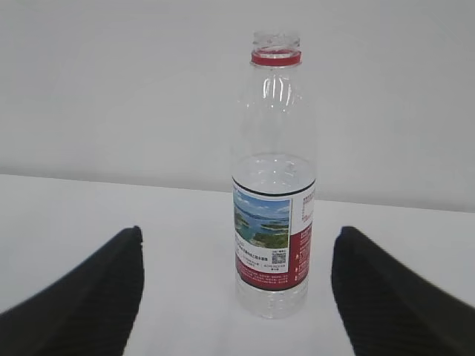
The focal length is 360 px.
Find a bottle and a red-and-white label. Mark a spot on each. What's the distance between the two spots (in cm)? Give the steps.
Bottle: pixel (274, 131), depth ≈ 24.1 cm
Red-and-white label: pixel (272, 225), depth ≈ 26.0 cm
Difference in the image plane ≈ 6.6 cm
Depth difference = 26.0 − 24.1 = 1.9 cm
Total distance = √(difference in the image plane² + depth difference²) = √(6.6² + 1.9²) = 6.9 cm
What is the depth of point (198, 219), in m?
0.441
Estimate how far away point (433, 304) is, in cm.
7.5
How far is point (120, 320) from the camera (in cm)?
10.0
